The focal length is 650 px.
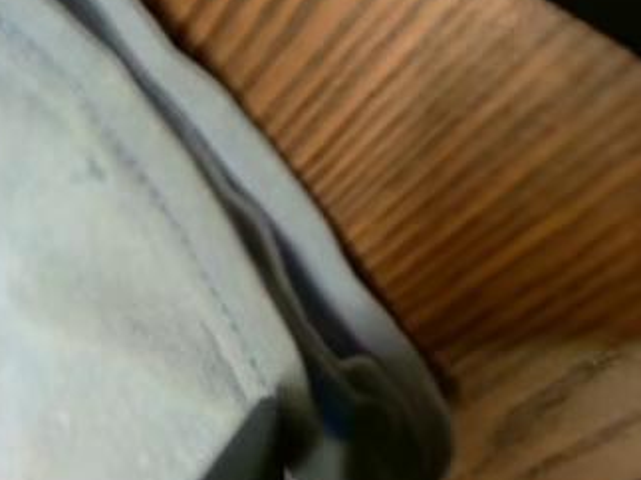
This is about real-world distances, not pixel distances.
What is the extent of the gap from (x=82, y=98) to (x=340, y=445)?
0.229ft

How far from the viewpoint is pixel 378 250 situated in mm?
99

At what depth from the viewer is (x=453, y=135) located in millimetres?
86

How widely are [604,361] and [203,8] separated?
3.02 inches

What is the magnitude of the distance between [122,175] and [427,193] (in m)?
0.052

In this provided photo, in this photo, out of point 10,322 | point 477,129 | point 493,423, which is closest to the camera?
point 477,129

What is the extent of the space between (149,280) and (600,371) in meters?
0.075

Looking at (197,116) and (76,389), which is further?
(76,389)

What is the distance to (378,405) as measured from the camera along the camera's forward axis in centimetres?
8.9

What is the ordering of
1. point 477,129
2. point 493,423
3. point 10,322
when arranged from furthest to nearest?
point 10,322, point 493,423, point 477,129

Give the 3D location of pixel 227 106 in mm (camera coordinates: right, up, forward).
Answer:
(-14, 20, 97)

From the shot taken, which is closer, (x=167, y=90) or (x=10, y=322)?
(x=167, y=90)

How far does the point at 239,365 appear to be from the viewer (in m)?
0.114

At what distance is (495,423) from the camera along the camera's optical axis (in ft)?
0.342

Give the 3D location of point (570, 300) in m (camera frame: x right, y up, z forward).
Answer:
(0.035, -0.008, 0.090)

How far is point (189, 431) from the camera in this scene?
0.127 m

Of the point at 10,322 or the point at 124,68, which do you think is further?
the point at 10,322

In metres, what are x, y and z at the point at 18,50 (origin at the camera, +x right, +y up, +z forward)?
(-0.051, 0.032, 0.106)

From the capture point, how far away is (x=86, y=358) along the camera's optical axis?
0.131 meters

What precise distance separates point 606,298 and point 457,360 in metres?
0.025

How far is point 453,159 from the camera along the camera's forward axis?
0.288 feet

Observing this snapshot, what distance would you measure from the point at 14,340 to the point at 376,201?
0.296ft

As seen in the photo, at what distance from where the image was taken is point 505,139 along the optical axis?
0.274ft
